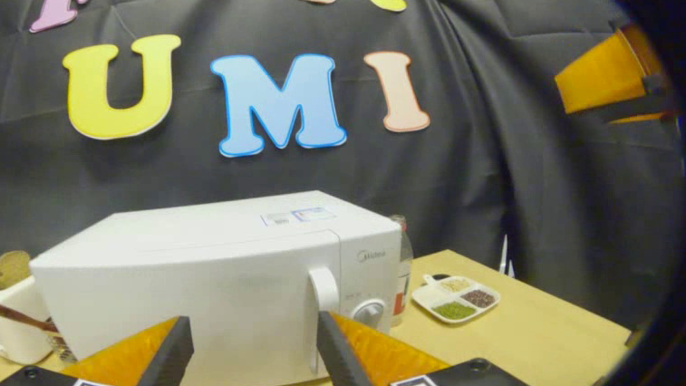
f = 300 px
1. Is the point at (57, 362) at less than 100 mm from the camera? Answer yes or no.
no
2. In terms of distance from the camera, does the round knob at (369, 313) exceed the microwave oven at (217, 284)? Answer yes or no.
yes
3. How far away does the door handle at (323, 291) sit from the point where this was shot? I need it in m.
about 0.269 m
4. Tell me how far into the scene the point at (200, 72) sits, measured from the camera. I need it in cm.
about 64.6 cm
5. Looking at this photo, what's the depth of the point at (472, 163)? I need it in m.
about 0.999 m
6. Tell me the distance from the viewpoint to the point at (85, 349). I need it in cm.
about 19.9 cm
